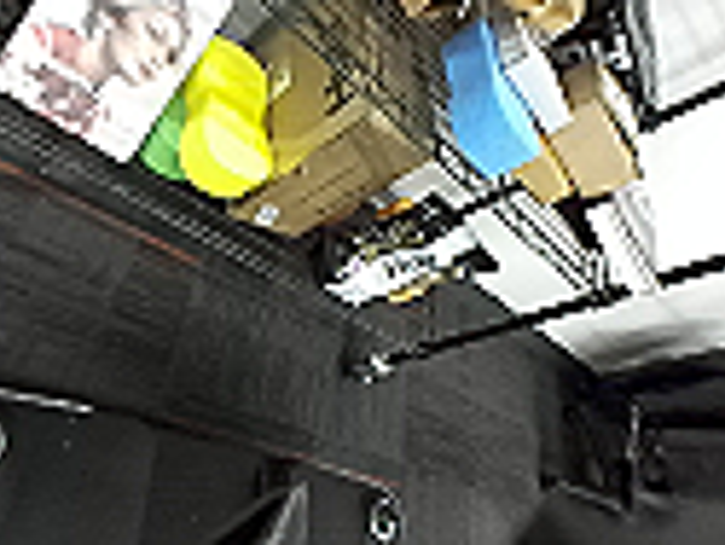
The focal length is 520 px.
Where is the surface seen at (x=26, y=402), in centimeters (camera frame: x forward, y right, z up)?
(49.4, -32.0, -12.5)

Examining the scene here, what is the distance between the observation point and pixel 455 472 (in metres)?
1.377

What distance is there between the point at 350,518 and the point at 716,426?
1190 mm

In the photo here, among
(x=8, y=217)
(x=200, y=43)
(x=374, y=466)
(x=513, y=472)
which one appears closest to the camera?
(x=200, y=43)

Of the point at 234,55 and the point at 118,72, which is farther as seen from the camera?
the point at 234,55

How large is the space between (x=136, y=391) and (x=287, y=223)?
36.9cm

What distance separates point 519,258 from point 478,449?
569 mm

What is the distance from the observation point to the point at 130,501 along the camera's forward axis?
1.724 feet

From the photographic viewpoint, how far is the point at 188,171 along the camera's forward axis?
0.710 m

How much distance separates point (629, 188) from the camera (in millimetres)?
835

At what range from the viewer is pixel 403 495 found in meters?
1.207

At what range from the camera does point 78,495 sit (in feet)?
1.622

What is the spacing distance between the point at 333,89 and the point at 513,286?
1.103m

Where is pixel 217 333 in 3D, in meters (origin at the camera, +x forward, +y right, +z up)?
(0.995, -0.276, -0.117)

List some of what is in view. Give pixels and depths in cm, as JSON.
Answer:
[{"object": "dark carpet floor", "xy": [147, 315], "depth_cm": 90.7}]

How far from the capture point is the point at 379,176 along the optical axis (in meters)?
0.759

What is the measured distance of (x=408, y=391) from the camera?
135.0 centimetres

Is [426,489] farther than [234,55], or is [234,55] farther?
[426,489]
